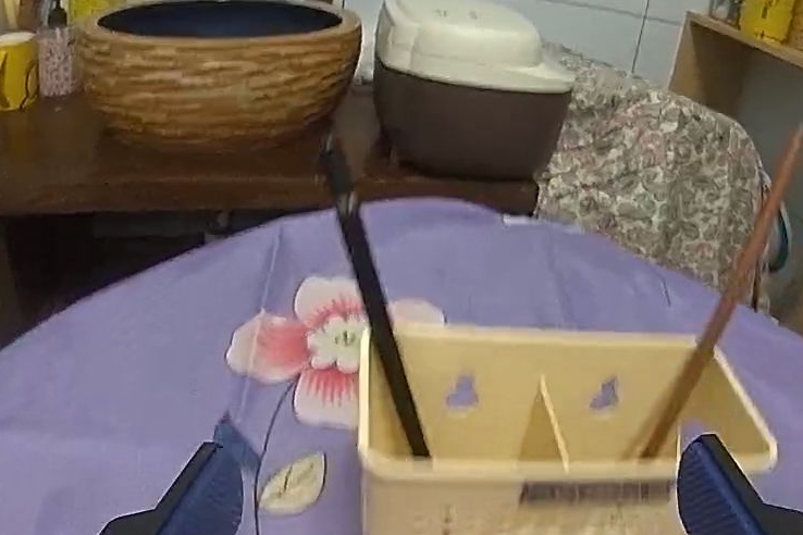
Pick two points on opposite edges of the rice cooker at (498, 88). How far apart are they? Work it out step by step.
Actual size ~ 22.9 cm
Edges: (373, 76), (570, 96)
Size in the image = sqrt((570 - 373)**2 + (96 - 76)**2) = 198 px
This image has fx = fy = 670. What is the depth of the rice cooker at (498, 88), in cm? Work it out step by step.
Distance = focal length * actual size / size in the image = 670 * 22.9 / 198 = 77.5 cm
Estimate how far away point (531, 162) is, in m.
0.806
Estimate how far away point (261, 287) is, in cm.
50.4
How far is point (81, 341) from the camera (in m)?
0.415
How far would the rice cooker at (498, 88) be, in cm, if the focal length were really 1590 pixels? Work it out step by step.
Distance = focal length * actual size / size in the image = 1590 * 22.9 / 198 = 183.9 cm
